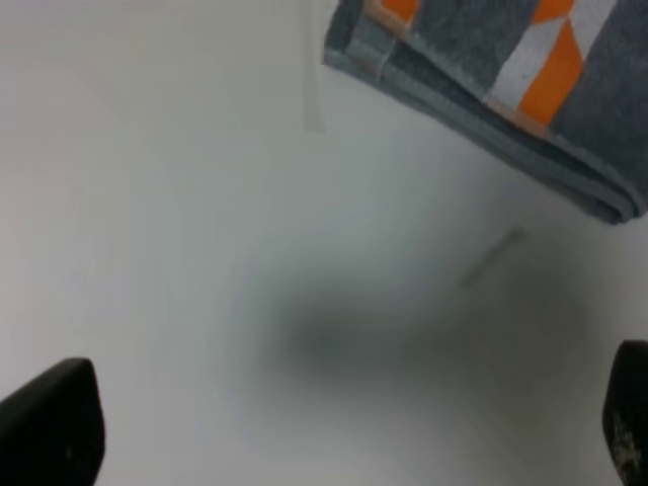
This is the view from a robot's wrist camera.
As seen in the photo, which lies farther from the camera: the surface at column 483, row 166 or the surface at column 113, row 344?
The surface at column 483, row 166
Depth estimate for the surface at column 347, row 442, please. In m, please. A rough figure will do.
Approximately 0.27 metres
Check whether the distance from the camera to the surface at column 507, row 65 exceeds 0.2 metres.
Yes
